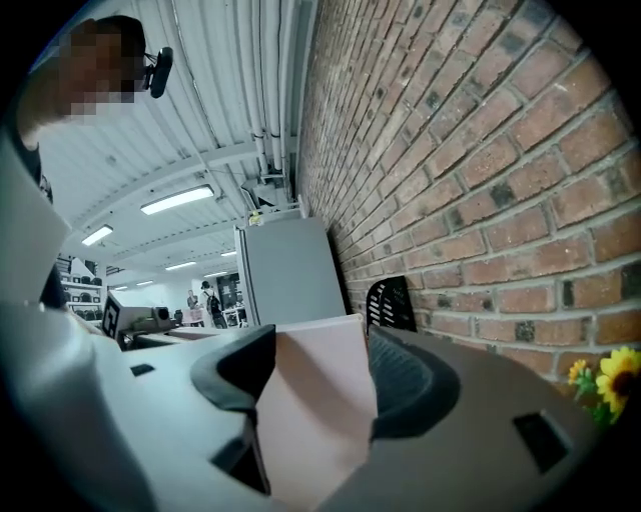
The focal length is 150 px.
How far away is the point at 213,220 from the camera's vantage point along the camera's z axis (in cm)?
291.3

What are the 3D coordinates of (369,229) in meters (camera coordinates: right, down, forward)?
(0.194, -0.099, 0.572)

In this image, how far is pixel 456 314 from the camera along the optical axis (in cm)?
26.2

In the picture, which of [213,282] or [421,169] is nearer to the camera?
[421,169]

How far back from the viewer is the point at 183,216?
93.96 inches

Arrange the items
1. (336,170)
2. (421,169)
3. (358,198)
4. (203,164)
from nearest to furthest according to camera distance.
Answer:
(421,169) < (358,198) < (336,170) < (203,164)

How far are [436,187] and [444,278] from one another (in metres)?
0.206

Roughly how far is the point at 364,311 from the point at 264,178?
193.5cm

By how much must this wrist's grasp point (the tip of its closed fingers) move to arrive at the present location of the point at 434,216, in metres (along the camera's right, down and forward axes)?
(0.266, -0.140, 0.183)

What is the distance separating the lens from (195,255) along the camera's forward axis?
3.863m

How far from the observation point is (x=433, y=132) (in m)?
0.219

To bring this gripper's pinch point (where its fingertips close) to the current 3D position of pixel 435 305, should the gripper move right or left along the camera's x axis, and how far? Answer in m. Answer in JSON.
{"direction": "right", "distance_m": 0.304}

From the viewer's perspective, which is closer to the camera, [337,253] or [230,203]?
[337,253]

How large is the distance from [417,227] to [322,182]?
2.677 ft

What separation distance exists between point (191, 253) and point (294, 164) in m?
4.113

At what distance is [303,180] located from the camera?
153.0cm

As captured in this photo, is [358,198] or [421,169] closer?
[421,169]

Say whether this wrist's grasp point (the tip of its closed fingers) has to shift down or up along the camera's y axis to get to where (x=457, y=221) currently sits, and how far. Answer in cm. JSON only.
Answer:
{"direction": "up", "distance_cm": 12.0}

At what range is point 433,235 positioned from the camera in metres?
0.303

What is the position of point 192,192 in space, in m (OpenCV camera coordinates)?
(-1.591, -0.784, 1.489)

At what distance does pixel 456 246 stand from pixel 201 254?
531.0cm

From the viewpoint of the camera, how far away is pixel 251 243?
82.2cm

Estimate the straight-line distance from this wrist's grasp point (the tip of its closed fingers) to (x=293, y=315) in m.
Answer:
0.745

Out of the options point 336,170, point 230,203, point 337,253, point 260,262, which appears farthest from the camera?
point 230,203

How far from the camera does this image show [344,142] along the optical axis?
0.576 meters

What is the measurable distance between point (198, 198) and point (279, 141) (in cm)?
132.3

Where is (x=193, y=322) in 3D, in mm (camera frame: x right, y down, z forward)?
(-3013, 1627, 2824)
